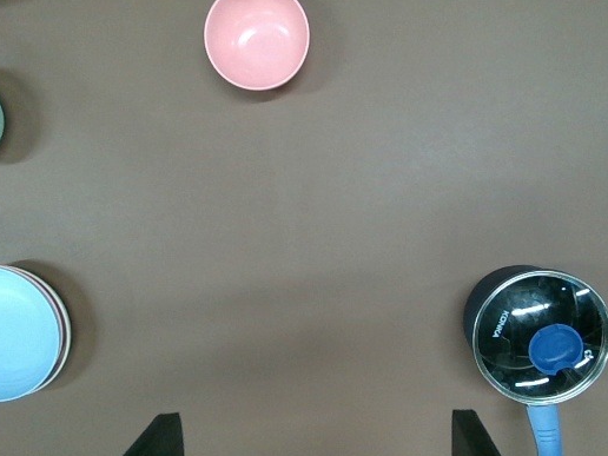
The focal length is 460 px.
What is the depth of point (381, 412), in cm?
67.3
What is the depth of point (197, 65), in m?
0.64
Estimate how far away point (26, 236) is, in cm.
67.7
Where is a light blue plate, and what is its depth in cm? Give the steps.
Position in the image: (13, 329)
Opposite edges: (14, 272), (14, 398)
Size in pixels = 398 - 272 = 126 px
Real size: about 18.4 cm
Distance from the camera = focal length * real size / size in pixels = 460 * 18.4 / 126 = 67.2 cm
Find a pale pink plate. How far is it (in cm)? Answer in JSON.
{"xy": [257, 22], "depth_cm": 62.0}
